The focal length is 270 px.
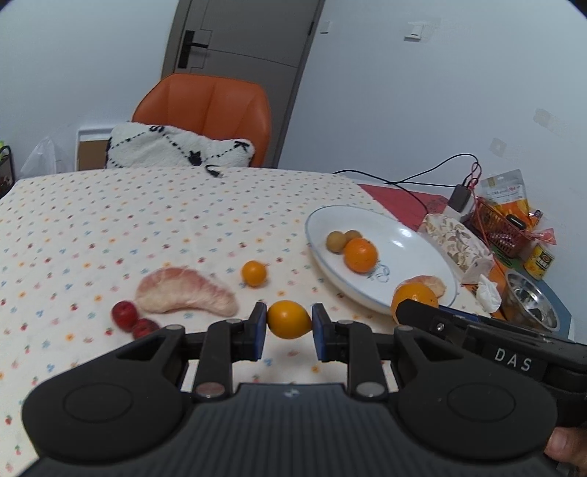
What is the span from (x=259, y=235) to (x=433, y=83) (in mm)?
999

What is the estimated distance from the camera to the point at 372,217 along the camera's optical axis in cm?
40.2

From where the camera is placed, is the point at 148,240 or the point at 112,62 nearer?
the point at 148,240

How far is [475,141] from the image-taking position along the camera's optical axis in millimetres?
739

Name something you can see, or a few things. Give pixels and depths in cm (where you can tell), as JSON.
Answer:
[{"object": "red basket", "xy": [501, 223], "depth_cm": 59.5}, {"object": "patterned tissue box", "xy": [456, 242], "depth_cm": 39.4}, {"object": "mandarin", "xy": [360, 254], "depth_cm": 31.2}, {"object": "steel bowl", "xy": [532, 300]}, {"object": "small orange kumquat", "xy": [288, 319], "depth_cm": 14.3}, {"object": "orange chair", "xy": [206, 110], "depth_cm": 83.5}]

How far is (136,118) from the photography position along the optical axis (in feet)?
2.35

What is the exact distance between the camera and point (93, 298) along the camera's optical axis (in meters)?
0.20

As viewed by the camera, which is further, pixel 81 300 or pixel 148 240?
pixel 148 240

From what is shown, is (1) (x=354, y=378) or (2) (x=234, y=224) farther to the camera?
(2) (x=234, y=224)

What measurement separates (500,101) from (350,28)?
969mm

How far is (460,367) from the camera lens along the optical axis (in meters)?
0.06

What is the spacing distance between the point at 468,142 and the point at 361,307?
2.786ft

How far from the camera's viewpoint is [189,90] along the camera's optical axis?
787 millimetres

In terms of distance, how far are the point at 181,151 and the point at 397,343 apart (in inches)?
32.15

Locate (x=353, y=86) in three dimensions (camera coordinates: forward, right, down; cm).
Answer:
(121.8, 32.4, -82.0)

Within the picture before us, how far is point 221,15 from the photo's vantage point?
3.685 ft

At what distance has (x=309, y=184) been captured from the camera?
0.54 meters

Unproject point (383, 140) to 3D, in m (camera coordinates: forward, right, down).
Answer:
(1.116, 0.415, -0.470)
